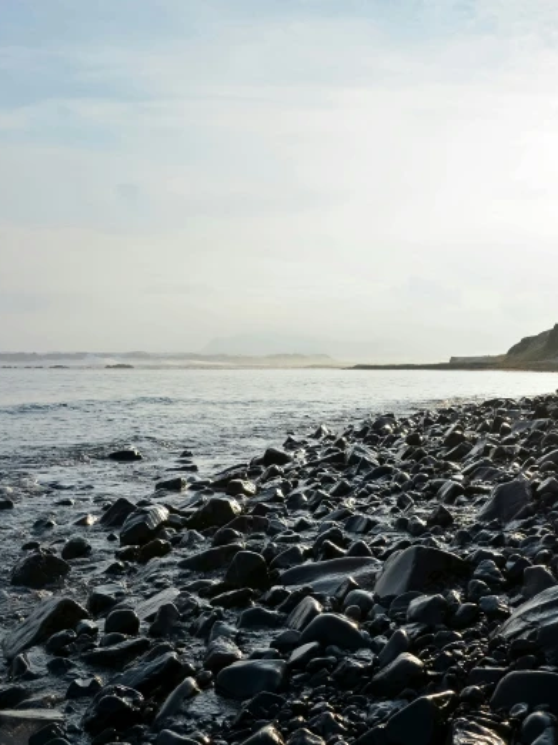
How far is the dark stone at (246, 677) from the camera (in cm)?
375.8
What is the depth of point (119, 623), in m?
4.762
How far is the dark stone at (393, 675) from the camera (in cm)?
351.8
